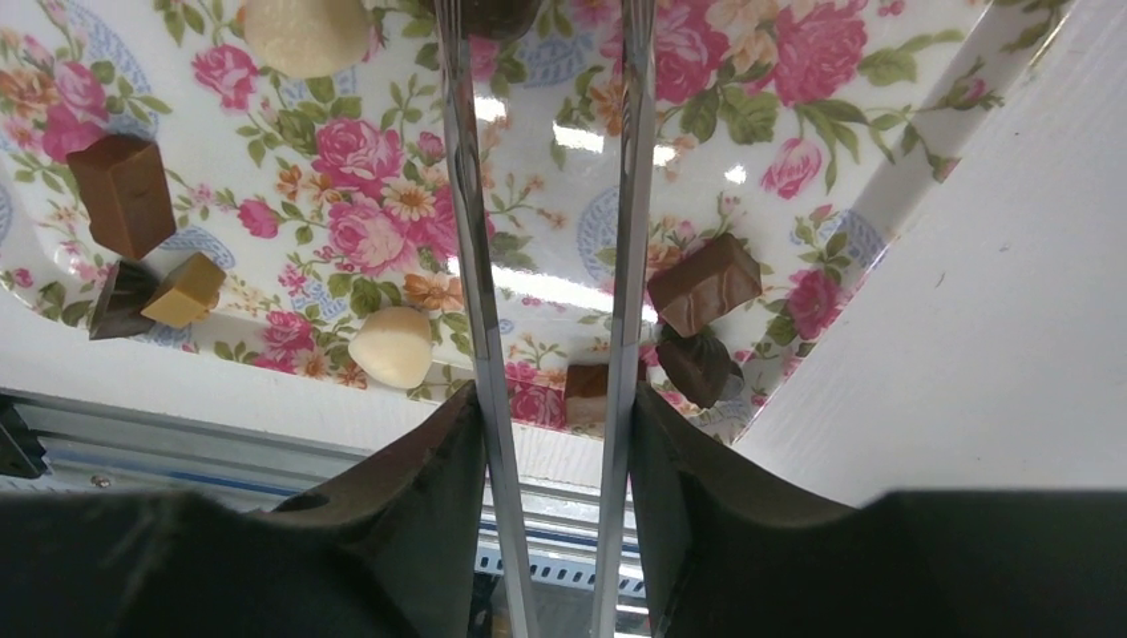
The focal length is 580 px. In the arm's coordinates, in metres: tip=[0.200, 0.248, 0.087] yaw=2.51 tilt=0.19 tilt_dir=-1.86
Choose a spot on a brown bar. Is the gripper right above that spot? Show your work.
Brown bar: at (698, 291)
Going straight down, the gripper lands at: (572, 248)
Offset right in the picture ≈ 0.043 m
Offset up in the picture ≈ -0.006 m
Picture right, in the arm's axes = (cos(yaw), sin(yaw)) = (cos(2.51), sin(2.51)) = (-0.807, 0.590)
Picture up, in the arm's axes = (-sin(yaw), cos(yaw)) = (-0.590, -0.807)
Move = offset right × picture right + offset up × picture up = 0.043 × (-0.807, 0.590) + (-0.006) × (-0.590, -0.807) = (-0.031, 0.030) m
Goal = tip + move = (0.200, 0.248) + (-0.031, 0.030) = (0.169, 0.278) m
Distance to move = √((-0.031)² + 0.030²) = 0.043 m
Lined up (within 0.02 m)? 0.043 ≥ 0.02, so no
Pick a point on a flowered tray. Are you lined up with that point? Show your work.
Flowered tray: at (827, 96)
Going straight down, the gripper lands at: (572, 248)
Offset right in the picture ≈ 0.071 m
Offset up in the picture ≈ 0.055 m
Picture right, in the arm's axes = (cos(yaw), sin(yaw)) = (cos(2.51), sin(2.51)) = (-0.807, 0.590)
Picture up, in the arm's axes = (-sin(yaw), cos(yaw)) = (-0.590, -0.807)
Move = offset right × picture right + offset up × picture up = 0.071 × (-0.807, 0.590) + 0.055 × (-0.590, -0.807) = (-0.090, -0.002) m
Goal = tip + move = (0.200, 0.248) + (-0.090, -0.002) = (0.110, 0.246) m
Distance to move = √((-0.090)² + (-0.002)²) = 0.090 m
Lined up (within 0.02 m)? 0.090 ≥ 0.02, so no
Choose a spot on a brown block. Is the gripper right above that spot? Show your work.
Brown block: at (118, 166)
Going straight down, the gripper lands at: (572, 248)
Offset right in the picture ≈ -0.137 m
Offset up in the picture ≈ 0.036 m
Picture right, in the arm's axes = (cos(yaw), sin(yaw)) = (cos(2.51), sin(2.51)) = (-0.807, 0.590)
Picture up, in the arm's axes = (-sin(yaw), cos(yaw)) = (-0.590, -0.807)
Move = offset right × picture right + offset up × picture up = -0.137 × (-0.807, 0.590) + 0.036 × (-0.590, -0.807) = (0.089, -0.110) m
Goal = tip + move = (0.200, 0.248) + (0.089, -0.110) = (0.289, 0.138) m
Distance to move = √(0.089² + (-0.110)²) = 0.141 m
Lined up (within 0.02 m)? 0.141 ≥ 0.02, so no
